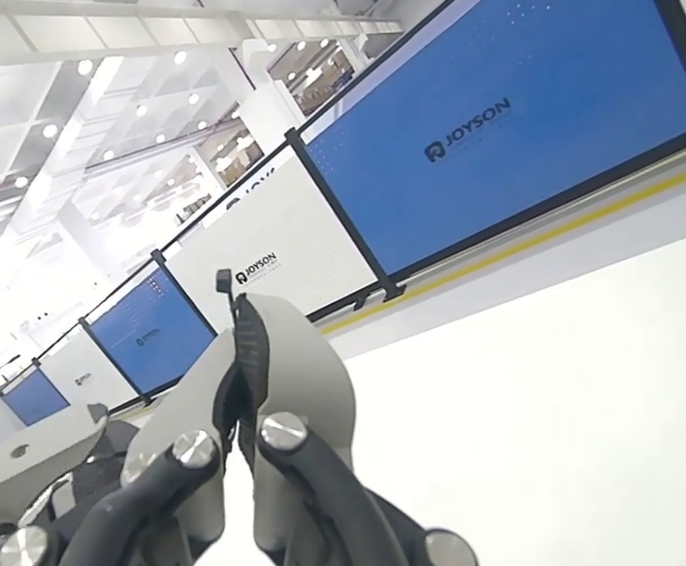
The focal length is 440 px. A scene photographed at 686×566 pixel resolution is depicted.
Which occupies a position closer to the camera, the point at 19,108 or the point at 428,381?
the point at 428,381

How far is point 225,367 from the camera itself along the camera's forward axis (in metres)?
0.106

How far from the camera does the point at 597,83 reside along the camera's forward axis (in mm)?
1843

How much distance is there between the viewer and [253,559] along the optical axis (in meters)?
0.343

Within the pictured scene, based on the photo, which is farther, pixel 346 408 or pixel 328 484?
pixel 346 408

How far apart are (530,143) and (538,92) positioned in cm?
18.1

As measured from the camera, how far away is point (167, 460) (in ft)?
0.247

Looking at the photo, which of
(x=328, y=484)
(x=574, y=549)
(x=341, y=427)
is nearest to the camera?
(x=328, y=484)

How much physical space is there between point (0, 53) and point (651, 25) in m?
3.810

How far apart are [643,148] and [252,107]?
5120 mm

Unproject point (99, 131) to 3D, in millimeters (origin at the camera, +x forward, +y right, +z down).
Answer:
(4996, -2988, -1834)

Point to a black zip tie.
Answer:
(223, 279)

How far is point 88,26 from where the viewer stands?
11.809ft

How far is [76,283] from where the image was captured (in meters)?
5.120

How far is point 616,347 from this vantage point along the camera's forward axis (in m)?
0.359

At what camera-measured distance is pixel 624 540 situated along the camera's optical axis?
0.757ft

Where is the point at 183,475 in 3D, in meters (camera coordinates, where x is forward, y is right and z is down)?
(0.073, -0.030, 0.036)

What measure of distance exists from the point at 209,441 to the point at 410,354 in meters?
0.447
